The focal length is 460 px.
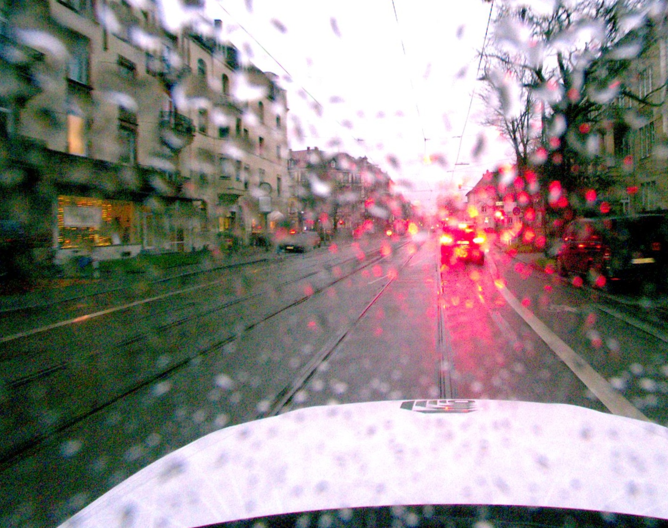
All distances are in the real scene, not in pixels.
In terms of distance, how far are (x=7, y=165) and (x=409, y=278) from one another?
16090mm

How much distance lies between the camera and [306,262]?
22889 mm

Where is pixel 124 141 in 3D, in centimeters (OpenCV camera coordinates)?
(-1155, -703, 2881)

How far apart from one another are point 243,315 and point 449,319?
3.83 metres

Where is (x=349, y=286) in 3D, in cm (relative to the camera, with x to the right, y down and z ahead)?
(51, 58, 1262)

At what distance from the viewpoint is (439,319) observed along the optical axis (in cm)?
772

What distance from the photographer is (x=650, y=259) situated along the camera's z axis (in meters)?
9.70

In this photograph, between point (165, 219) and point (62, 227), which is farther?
point (165, 219)

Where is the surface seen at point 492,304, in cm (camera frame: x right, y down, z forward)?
(315, 81, 873)

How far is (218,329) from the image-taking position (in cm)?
798

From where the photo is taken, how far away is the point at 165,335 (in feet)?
25.2

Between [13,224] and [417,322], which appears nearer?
[417,322]

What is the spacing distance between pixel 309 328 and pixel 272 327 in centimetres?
62

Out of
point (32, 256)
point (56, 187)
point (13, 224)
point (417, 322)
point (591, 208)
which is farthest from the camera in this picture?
point (591, 208)

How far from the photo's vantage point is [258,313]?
9269 mm

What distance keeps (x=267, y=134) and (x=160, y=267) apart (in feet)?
101

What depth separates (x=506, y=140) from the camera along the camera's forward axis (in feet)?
87.9

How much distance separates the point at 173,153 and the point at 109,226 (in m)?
5.90

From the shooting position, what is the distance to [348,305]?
31.2 feet

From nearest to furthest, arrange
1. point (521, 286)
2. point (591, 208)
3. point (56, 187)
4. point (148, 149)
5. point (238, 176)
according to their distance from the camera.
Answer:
1. point (521, 286)
2. point (56, 187)
3. point (591, 208)
4. point (148, 149)
5. point (238, 176)

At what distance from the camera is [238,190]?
39.2 meters

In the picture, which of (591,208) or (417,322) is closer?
(417,322)

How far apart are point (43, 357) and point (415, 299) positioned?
20.3 feet
